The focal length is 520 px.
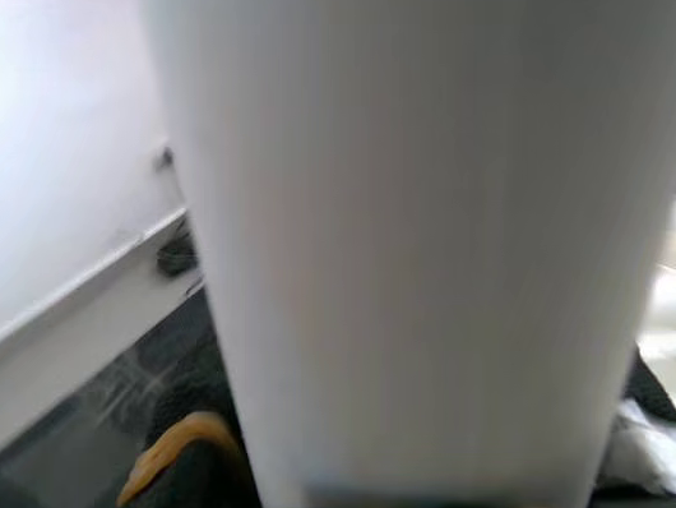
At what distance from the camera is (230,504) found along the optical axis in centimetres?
7.1

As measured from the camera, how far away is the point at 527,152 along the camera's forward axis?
0.144 feet

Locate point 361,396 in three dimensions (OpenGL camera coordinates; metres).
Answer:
(0.003, -0.016, -0.059)

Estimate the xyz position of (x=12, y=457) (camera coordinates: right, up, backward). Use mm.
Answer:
(-163, -102, -259)

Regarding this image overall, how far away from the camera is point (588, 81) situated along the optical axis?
0.04 metres

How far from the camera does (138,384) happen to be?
11.76 inches

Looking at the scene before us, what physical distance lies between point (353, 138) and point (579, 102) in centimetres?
1.9

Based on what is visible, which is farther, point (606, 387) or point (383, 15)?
point (606, 387)

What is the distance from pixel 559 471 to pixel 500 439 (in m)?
0.01

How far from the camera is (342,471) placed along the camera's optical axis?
65mm

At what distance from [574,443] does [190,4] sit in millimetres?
66

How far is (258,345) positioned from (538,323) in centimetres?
3.2

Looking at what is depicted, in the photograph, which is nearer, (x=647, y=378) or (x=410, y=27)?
(x=410, y=27)

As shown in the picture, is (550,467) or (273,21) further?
(550,467)

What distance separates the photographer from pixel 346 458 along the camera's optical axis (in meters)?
0.06

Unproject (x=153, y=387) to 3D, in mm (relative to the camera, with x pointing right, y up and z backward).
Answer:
(-105, -76, -296)

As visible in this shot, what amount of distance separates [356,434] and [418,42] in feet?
0.14

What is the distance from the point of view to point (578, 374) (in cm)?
5.8

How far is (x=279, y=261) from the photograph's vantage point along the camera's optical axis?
0.176 feet

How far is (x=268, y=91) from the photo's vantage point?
4.5cm
